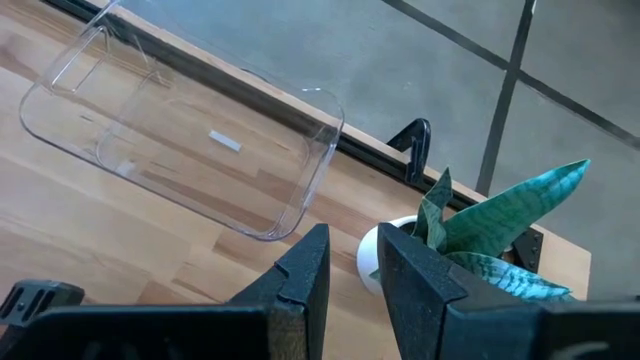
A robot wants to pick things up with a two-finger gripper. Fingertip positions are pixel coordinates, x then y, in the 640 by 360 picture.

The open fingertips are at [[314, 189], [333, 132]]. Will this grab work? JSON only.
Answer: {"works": true}

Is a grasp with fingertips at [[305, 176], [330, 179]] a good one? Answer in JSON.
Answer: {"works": true}

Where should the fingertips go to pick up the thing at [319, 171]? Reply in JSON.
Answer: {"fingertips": [[312, 154], [336, 165]]}

